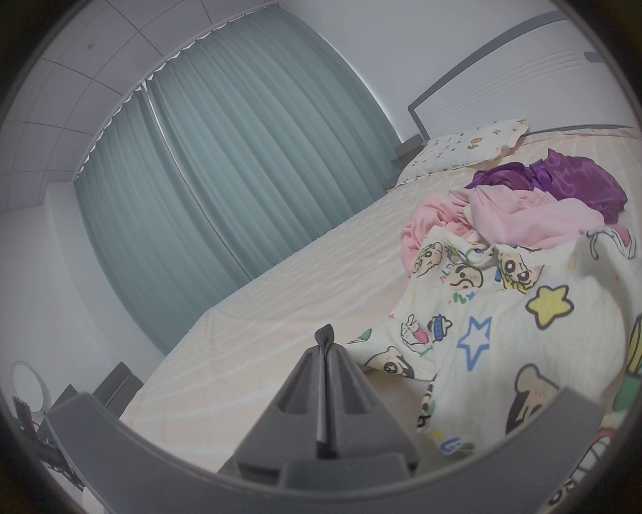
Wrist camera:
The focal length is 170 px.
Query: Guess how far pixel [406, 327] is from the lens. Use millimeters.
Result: Approximately 143 mm.
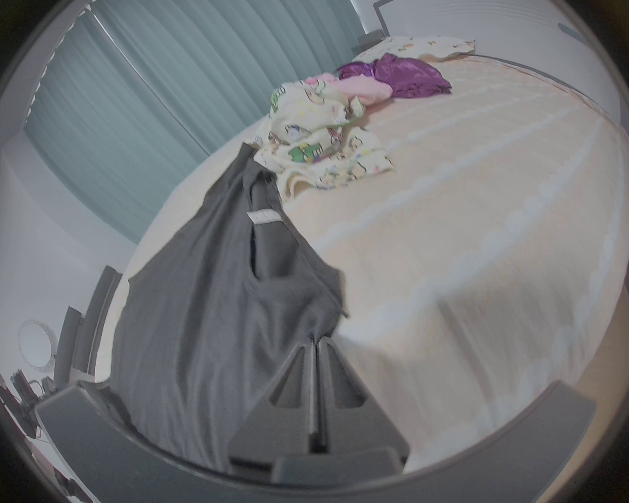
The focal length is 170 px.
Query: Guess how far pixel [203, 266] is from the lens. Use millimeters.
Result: Approximately 194 mm.
